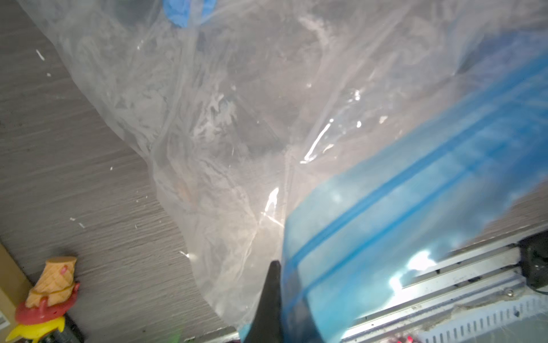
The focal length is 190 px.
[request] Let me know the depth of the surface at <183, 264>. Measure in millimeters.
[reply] 230 mm
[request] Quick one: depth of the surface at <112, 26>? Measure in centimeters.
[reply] 18.7 cm
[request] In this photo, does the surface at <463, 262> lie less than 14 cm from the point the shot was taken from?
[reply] No
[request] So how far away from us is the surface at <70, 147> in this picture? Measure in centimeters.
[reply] 20.3 cm
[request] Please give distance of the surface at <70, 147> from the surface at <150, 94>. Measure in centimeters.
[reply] 10.3 cm
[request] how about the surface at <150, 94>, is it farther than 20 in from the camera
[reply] No
